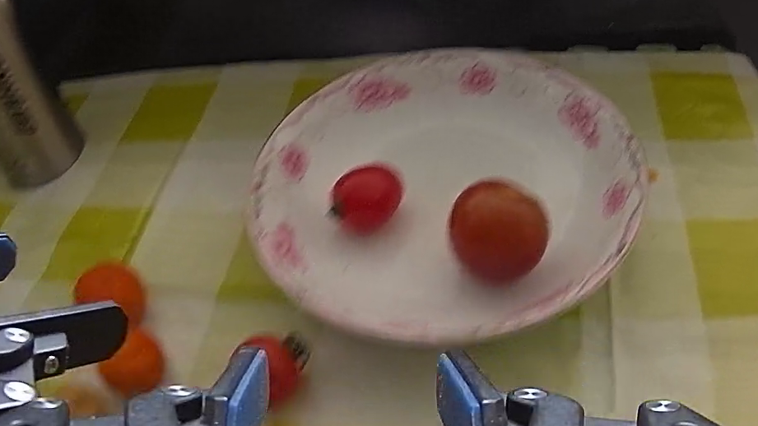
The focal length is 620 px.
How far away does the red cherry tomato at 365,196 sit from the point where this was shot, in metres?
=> 0.268 metres
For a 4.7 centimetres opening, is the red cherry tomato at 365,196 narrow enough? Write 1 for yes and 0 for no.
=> 1
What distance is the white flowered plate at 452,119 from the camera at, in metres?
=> 0.322 metres
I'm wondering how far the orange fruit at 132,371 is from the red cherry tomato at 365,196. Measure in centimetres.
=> 12.6 centimetres
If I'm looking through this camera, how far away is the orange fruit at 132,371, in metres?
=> 0.240 metres
